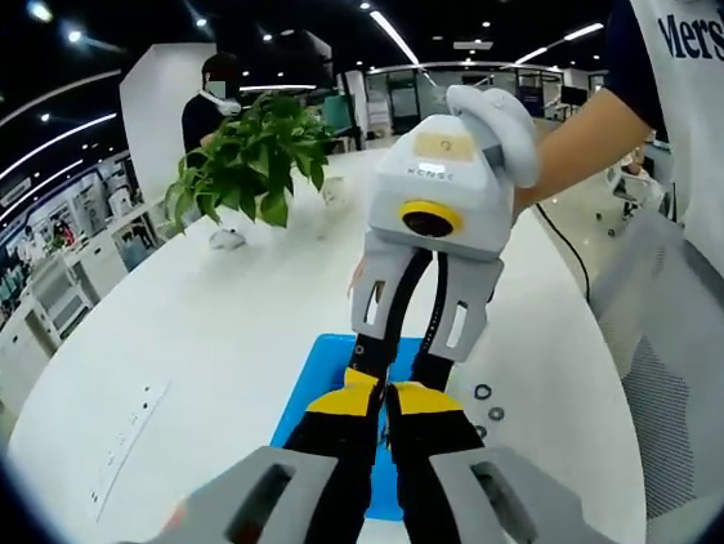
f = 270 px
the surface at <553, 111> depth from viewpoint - 144.2 inches
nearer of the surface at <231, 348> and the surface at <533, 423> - The surface at <533, 423>
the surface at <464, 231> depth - 4.4 inches
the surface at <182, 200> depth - 17.4 inches
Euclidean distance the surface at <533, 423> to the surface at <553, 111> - 234.9 inches
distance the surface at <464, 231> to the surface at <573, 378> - 9.8 inches
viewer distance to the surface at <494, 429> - 7.9 inches
